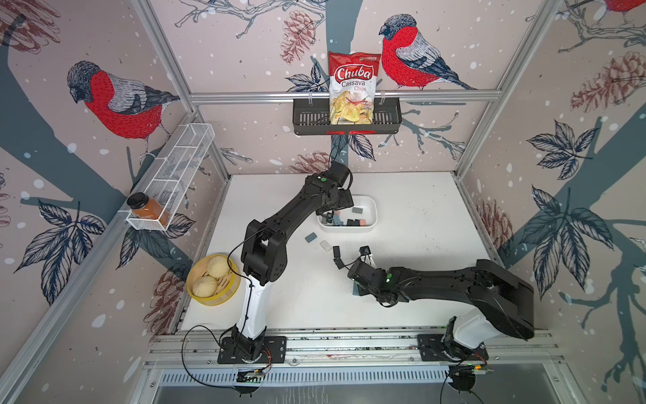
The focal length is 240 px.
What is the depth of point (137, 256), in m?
0.716
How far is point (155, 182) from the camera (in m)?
0.733
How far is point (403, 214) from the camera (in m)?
1.068
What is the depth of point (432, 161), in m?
1.243
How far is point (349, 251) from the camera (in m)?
0.962
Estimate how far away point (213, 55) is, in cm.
84.9
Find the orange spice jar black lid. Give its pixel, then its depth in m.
(142, 205), 0.603 m
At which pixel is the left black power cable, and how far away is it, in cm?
(183, 366), 72.3 cm
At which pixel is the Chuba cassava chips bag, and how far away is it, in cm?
(353, 76), 86.4 cm
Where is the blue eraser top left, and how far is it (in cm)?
(311, 236), 99.9 cm
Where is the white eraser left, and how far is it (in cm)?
(324, 243), 97.8 cm
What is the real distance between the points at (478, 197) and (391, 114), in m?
0.579
